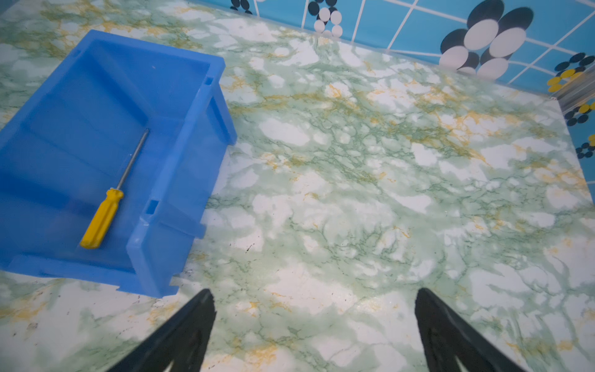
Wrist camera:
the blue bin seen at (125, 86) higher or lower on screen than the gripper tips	higher
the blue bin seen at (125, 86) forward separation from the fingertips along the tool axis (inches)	9.4
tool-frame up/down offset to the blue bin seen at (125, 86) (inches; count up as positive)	+2.7
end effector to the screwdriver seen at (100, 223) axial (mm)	138
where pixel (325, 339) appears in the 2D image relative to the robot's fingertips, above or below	below
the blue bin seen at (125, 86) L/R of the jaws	left
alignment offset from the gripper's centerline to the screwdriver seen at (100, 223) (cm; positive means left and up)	[+24.4, -6.5]
